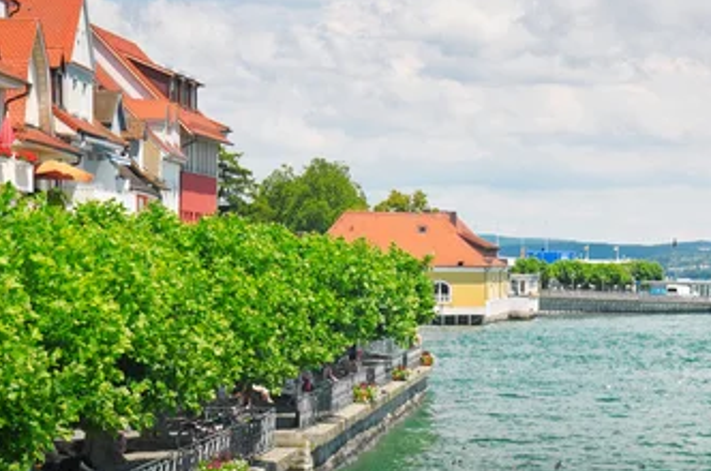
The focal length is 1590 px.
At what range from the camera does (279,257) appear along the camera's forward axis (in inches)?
2134

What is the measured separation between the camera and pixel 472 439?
6472 cm

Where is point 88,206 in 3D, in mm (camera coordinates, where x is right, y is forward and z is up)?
(-7820, 47281, 848)

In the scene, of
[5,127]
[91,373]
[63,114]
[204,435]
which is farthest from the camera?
[63,114]

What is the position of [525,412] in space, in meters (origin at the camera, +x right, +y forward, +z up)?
(8.28, 76.75, -8.60)

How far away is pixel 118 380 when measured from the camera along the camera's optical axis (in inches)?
1214

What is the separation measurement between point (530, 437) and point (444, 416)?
8189mm

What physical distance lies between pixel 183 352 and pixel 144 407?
1378 mm

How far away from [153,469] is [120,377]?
18.5 ft

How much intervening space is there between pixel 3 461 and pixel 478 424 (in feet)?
160

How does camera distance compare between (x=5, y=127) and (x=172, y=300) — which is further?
(x=5, y=127)

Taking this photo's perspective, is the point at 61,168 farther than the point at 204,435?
Yes

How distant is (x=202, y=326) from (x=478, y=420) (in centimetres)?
3859

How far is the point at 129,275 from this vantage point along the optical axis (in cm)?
3169

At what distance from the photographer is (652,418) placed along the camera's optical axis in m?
75.0

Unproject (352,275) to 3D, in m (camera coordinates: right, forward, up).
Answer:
(-0.12, 61.49, -1.53)

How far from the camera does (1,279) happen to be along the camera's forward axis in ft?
80.7

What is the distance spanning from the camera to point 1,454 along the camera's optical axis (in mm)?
23455

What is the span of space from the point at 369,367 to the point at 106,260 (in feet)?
126

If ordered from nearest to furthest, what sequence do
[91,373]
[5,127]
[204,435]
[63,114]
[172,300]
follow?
[91,373]
[172,300]
[204,435]
[5,127]
[63,114]

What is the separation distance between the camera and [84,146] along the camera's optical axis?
2512 inches

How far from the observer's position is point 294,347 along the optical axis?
4822 cm
